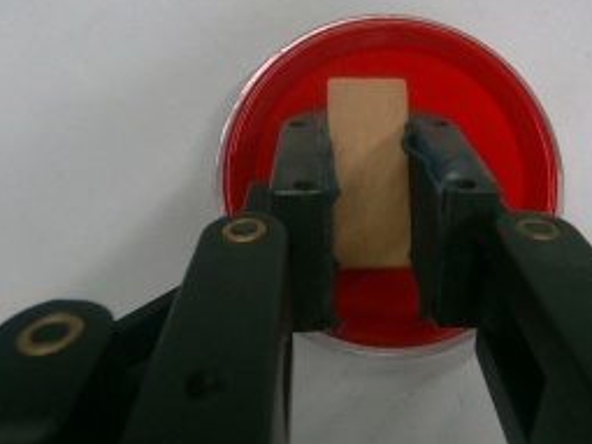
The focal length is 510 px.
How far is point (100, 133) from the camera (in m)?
0.13
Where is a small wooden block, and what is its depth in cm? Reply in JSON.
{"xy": [367, 101], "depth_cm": 10.3}
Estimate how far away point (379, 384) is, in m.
0.12
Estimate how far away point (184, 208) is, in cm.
12.6
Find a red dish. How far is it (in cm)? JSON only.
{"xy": [467, 89], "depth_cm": 12.0}
